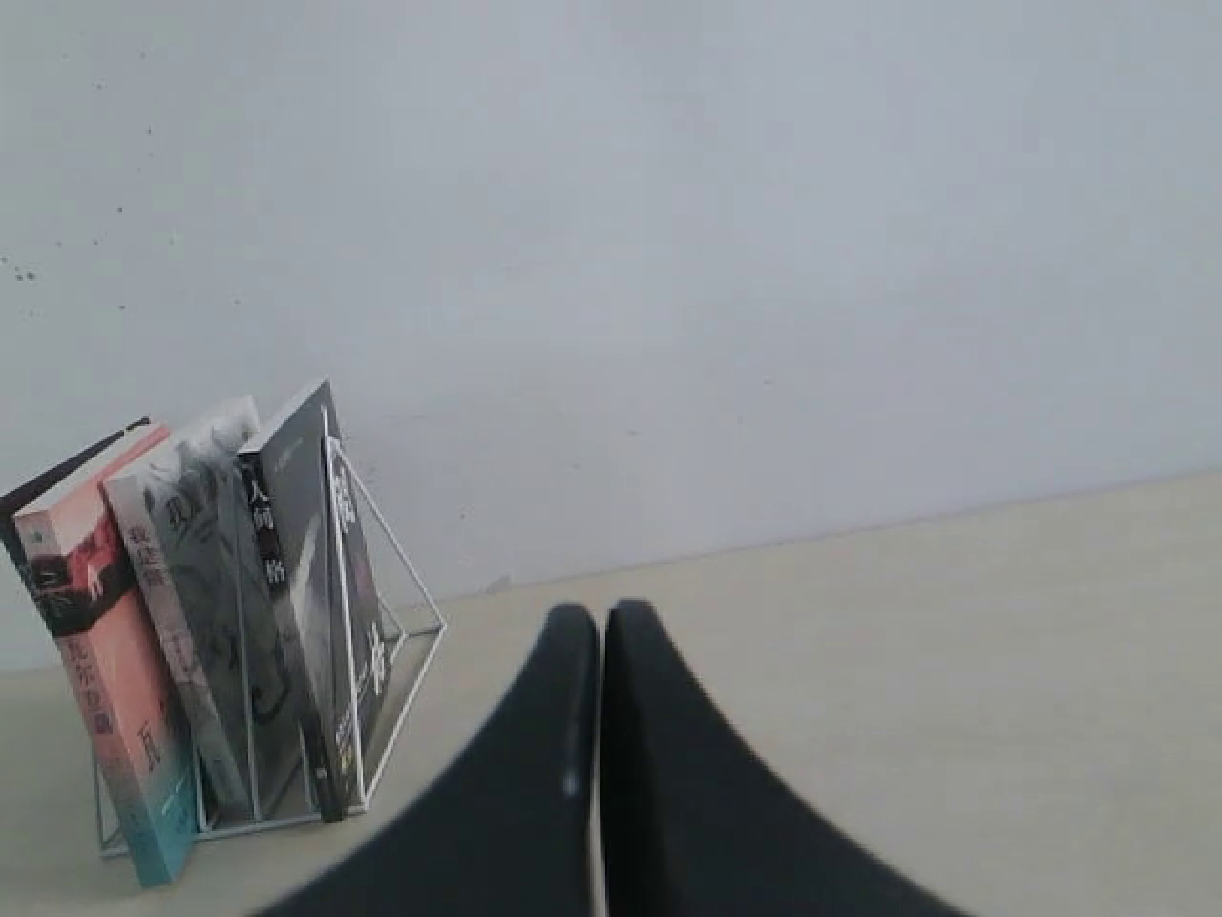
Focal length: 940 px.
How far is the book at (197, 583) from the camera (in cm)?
52.7
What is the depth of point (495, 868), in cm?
6.4
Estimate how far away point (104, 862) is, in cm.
52.7
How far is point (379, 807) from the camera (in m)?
0.515
